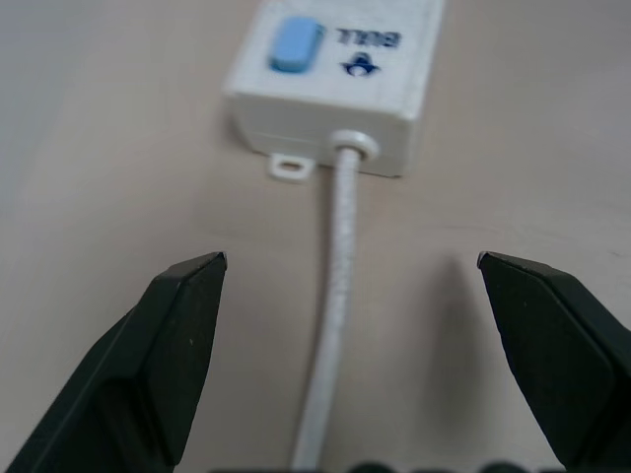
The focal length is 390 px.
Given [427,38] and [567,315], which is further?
[427,38]

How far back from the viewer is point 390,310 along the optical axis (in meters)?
0.116

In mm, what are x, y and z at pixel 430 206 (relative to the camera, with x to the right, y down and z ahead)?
(38, -10, 128)

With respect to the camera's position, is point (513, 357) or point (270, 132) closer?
point (513, 357)

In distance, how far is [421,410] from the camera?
0.341 ft

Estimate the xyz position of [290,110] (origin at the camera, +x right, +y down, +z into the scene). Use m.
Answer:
(-0.008, -0.038, 0.116)

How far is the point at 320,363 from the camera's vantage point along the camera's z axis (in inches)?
4.23

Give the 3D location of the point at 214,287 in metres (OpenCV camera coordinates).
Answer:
(-0.024, 0.012, 0.094)

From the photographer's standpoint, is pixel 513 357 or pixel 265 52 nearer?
pixel 513 357

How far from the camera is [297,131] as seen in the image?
12.3 cm

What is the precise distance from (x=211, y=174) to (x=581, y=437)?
0.421ft

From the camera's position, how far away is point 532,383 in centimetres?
7.8

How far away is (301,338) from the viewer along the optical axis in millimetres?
114

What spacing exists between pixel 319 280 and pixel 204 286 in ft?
0.145

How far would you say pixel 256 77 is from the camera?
115mm

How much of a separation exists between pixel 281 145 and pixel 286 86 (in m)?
0.022

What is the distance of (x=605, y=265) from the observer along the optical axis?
11.4 cm

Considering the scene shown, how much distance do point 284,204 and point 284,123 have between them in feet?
0.091

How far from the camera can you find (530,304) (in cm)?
7.8
